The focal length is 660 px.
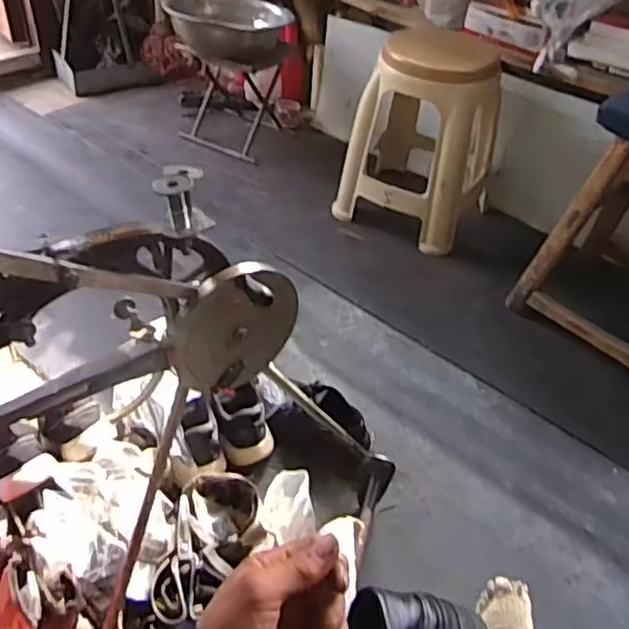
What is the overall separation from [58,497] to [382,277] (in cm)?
84.5

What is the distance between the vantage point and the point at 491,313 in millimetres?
1349

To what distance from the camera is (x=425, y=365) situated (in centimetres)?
126.5

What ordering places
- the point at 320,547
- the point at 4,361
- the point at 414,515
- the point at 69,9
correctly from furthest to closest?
the point at 69,9 > the point at 4,361 > the point at 414,515 > the point at 320,547

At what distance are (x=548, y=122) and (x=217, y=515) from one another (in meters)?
1.17

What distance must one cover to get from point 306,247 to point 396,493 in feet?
2.35

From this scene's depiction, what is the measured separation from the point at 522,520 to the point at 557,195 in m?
0.87

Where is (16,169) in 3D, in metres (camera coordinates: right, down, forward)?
(-0.728, -0.354, 1.624)

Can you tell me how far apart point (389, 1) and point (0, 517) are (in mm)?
1481

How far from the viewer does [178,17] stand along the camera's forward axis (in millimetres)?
1601

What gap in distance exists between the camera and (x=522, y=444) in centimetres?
112.2

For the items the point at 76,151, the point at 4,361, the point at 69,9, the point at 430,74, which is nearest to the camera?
the point at 4,361

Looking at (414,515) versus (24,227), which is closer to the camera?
(414,515)

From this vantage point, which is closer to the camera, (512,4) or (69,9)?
(512,4)

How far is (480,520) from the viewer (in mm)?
1001

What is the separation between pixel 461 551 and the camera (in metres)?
0.96

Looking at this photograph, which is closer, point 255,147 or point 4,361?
point 4,361

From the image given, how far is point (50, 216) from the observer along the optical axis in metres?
1.54

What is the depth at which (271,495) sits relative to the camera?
3.173 feet

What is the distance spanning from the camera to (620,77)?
1.37m

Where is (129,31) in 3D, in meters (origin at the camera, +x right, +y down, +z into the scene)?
(-0.547, -0.837, 1.963)

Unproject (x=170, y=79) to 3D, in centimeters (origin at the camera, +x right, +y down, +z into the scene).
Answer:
(-43.8, -71.5, 202.1)

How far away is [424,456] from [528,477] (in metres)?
0.17
